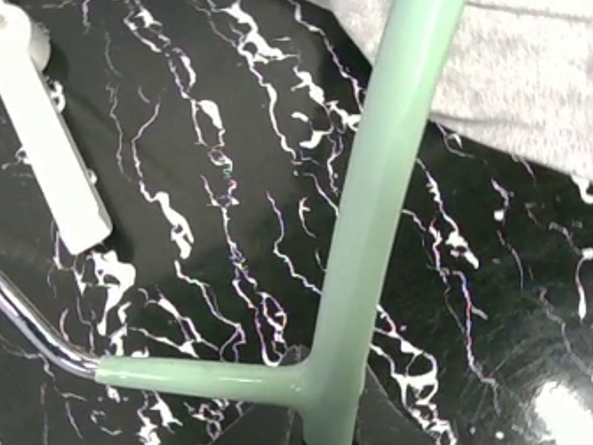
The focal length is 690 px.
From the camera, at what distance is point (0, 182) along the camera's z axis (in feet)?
1.688

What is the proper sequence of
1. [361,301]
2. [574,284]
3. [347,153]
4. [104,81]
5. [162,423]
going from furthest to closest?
[104,81], [347,153], [162,423], [574,284], [361,301]

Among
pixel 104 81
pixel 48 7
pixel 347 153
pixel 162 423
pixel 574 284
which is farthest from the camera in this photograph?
pixel 48 7

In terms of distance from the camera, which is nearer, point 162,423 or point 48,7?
point 162,423

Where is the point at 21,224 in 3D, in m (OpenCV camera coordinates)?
(-0.193, 0.002, 0.498)

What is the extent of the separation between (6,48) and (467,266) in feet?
1.177

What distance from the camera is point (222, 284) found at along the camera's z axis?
447 mm

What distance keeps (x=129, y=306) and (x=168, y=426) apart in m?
0.084

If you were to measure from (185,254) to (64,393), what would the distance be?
12.0 cm

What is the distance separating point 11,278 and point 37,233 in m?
0.036

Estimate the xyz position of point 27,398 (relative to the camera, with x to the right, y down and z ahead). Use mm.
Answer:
(-176, 116, 453)

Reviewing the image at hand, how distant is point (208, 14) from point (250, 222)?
0.168 m

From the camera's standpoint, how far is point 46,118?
1.630 feet

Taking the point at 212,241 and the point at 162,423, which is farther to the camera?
the point at 212,241

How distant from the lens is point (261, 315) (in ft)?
1.423

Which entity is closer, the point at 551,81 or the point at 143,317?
the point at 551,81

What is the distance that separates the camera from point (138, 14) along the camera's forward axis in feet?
1.757

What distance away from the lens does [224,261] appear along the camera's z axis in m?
0.452

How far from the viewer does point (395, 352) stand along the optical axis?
0.407 meters

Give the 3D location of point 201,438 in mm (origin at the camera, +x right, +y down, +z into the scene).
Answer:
(-13, 29, 91)

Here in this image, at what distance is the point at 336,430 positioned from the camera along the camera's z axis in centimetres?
9.5

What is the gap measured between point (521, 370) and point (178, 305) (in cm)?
21.9

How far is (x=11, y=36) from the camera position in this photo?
0.514 m
